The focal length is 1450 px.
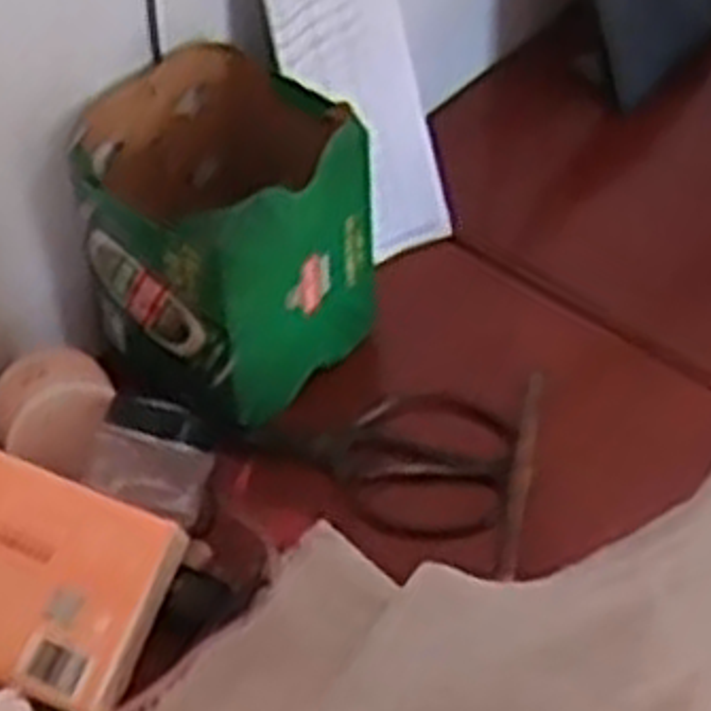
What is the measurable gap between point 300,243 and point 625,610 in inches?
10.71

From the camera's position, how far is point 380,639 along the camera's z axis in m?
0.758

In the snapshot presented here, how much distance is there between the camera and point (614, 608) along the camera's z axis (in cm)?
72.0

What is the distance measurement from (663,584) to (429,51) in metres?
0.588

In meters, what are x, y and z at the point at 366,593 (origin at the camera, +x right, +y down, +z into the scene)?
(0.006, 0.130, 0.804)

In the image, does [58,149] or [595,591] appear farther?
[58,149]

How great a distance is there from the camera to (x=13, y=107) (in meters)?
0.813

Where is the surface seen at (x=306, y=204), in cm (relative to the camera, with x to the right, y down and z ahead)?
(-2.7, -8.3, 80.2)

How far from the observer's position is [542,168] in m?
1.177

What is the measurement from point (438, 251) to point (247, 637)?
338mm

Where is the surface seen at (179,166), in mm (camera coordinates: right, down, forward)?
(-109, -117, 899)

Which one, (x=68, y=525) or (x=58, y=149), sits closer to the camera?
(x=68, y=525)

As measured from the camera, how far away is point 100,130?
85.5cm

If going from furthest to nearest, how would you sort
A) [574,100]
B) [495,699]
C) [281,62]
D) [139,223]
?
[574,100]
[281,62]
[139,223]
[495,699]

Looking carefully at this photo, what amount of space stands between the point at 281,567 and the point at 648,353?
0.914 ft

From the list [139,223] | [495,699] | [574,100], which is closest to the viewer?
[495,699]

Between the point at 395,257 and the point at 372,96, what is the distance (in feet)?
0.415

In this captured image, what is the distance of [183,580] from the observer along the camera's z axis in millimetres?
796

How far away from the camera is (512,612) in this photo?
2.448 ft

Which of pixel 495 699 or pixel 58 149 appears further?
pixel 58 149

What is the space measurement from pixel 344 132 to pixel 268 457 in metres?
0.205

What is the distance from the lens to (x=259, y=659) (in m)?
0.771

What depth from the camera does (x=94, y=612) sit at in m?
0.725
